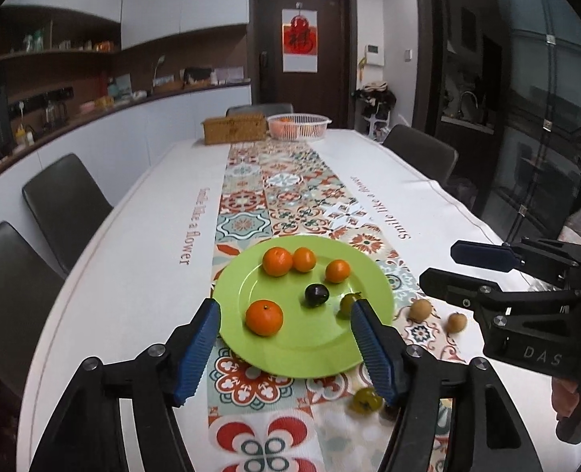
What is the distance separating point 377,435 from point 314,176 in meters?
0.565

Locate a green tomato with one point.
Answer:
[347, 305]

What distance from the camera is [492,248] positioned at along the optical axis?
0.134 meters

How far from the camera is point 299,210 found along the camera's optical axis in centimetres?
48.2

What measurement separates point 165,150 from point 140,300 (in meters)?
0.834

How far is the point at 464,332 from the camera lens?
0.800 ft

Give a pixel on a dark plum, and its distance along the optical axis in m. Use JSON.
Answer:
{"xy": [316, 295], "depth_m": 0.278}

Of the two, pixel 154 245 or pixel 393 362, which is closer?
pixel 393 362

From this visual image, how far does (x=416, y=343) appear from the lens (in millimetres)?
241

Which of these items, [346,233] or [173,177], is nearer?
[346,233]

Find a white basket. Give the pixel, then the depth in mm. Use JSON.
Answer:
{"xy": [298, 125], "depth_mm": 874}

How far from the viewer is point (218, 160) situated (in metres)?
0.745

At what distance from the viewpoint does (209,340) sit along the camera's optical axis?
0.317ft

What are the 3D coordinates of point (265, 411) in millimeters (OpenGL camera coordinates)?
(-23, -166, -189)

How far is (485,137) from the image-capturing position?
1782mm

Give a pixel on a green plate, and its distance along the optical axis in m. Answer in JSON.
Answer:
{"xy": [300, 352], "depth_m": 0.232}

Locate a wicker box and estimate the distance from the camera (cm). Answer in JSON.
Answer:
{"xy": [234, 127], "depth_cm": 88.8}

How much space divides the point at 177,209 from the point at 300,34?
2.219 metres

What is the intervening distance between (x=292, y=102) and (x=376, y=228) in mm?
2116

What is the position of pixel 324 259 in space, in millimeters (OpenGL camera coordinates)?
(48, -34, -347)

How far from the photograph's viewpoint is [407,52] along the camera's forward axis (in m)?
1.417

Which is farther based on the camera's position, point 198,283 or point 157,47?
point 157,47
